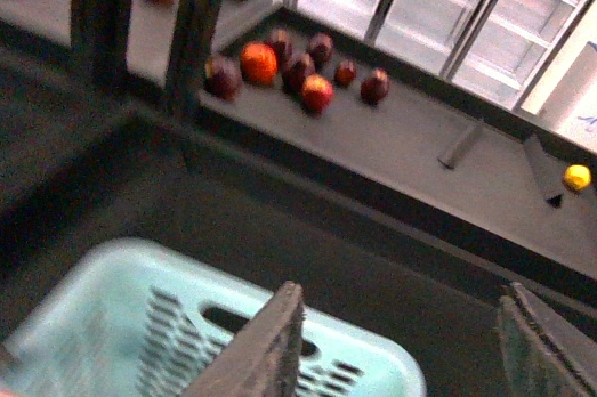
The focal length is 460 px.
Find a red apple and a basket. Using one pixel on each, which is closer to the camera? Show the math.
Red apple: at (316, 88), depth ≈ 116.7 cm
Basket: at (128, 330), depth ≈ 40.1 cm
Depths: 40.1 < 116.7
Closer to the camera: basket
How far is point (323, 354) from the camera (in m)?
0.400
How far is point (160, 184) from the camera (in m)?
0.759
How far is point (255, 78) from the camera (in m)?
1.170
